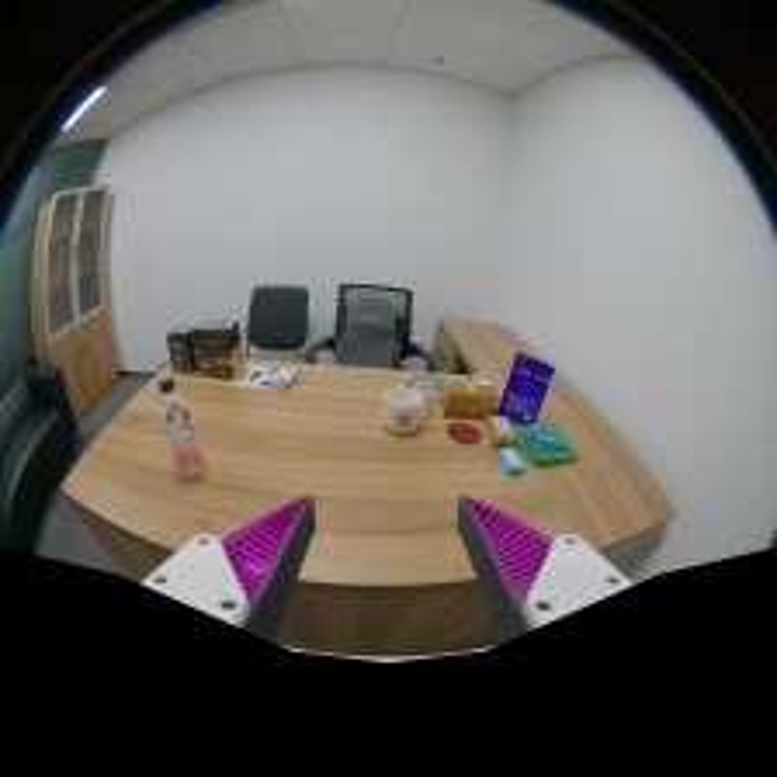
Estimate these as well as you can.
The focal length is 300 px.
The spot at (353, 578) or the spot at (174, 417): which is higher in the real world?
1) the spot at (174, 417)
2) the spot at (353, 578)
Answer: 1)
